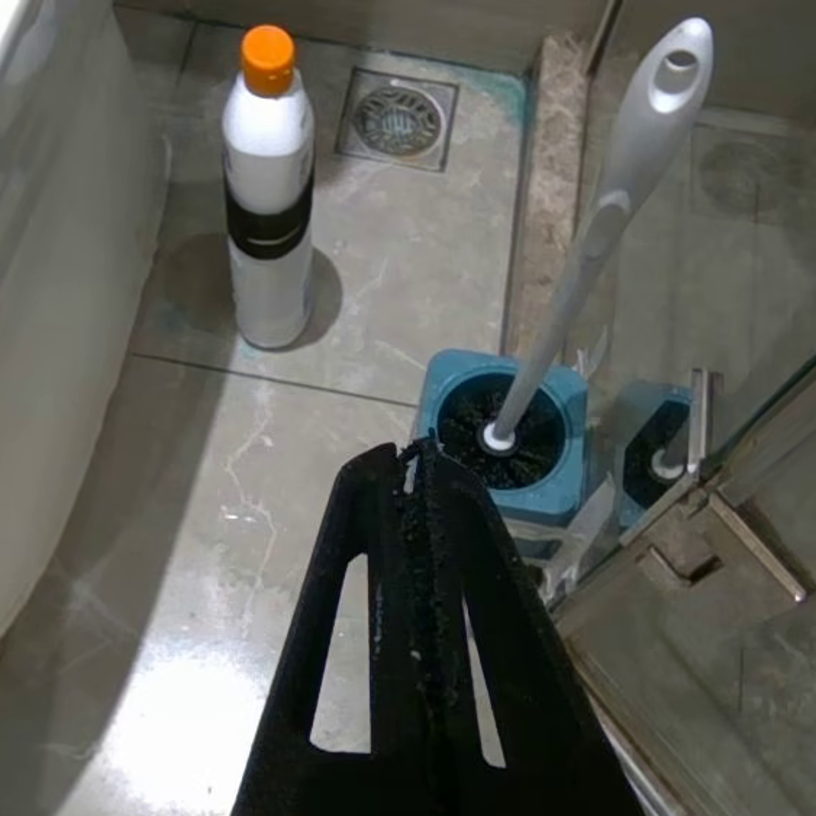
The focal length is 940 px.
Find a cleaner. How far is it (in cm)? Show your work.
Pixel: (268, 121)
Opposite edges: (226, 186), (310, 186)
Span in the image = 310 − 226 = 84 px
Physical span ≈ 5.5 cm
Depth = focal length × physical span ÷ span in the image = 940 × 5.5 ÷ 84 = 61.5 cm
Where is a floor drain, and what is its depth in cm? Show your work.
Pixel: (397, 113)
Opposite edges: (346, 111), (449, 128)
Span in the image = √((449 − 346)² + (128 − 111)²) = 104 px
Physical span ≈ 9.6 cm
Depth = focal length × physical span ÷ span in the image = 940 × 9.6 ÷ 104 = 86.8 cm
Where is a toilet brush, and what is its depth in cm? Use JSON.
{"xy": [506, 447], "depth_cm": 58.1}
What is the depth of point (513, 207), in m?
0.84
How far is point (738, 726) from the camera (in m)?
0.68
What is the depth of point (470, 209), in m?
0.83
